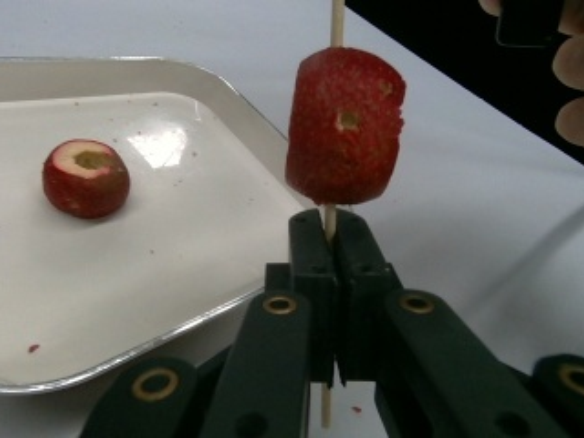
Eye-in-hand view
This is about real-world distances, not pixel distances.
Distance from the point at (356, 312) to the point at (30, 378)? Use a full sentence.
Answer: The straight-line distance between the point at (30, 378) and the point at (356, 312) is 8.9 cm.
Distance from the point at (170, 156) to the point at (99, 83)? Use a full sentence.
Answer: The straight-line distance between the point at (99, 83) and the point at (170, 156) is 5.7 cm.
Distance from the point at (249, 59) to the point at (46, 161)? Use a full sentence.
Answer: The straight-line distance between the point at (46, 161) and the point at (249, 59) is 20.4 cm.
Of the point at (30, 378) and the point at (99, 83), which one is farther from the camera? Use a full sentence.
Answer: Measured from the camera, the farther of the point at (99, 83) and the point at (30, 378) is the point at (99, 83).
